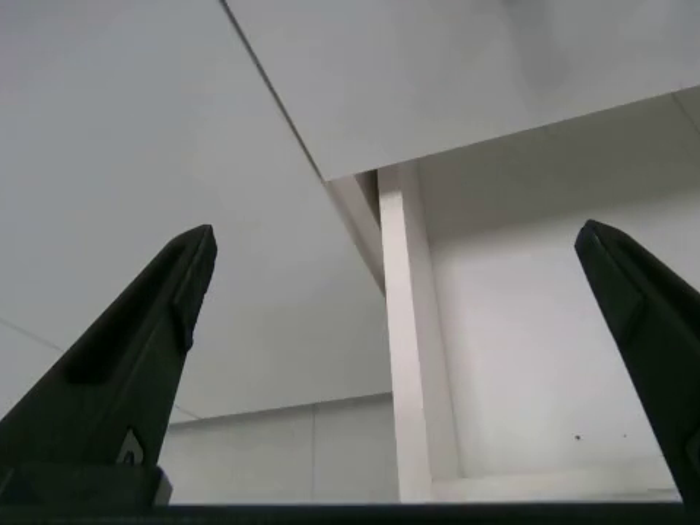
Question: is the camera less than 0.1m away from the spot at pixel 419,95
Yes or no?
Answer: no

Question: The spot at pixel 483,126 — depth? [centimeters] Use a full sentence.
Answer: The camera is separated from the spot at pixel 483,126 by 30.7cm.

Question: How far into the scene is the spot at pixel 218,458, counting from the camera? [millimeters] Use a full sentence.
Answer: In camera coordinates, the spot at pixel 218,458 has a depth of 771mm.

